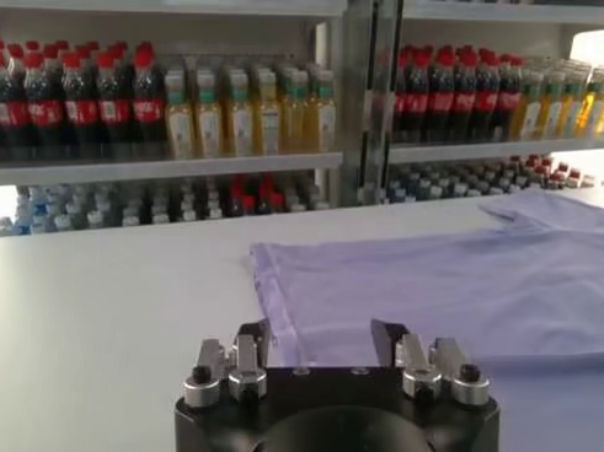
The spot at (564, 241) closer than 30 centimetres to the lens?

no

How far away does the spot at (362, 192) sit from the point where this was shot? (Unit: centimeters) No need to be exact. Write numbers in words.

one hundred two centimetres

Give the pixel coordinates of the shirt.

(495, 283)

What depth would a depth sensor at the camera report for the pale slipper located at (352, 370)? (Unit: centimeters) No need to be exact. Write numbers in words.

not in view

